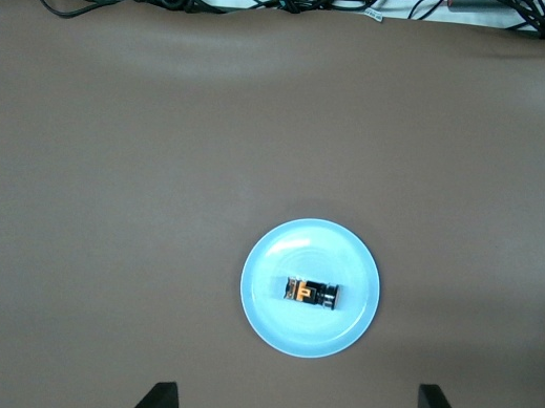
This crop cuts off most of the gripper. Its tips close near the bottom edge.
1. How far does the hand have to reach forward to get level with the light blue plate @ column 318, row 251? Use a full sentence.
Along the gripper's pointing direction, the light blue plate @ column 318, row 251 lies ahead of the fingertips by 39.9 cm.
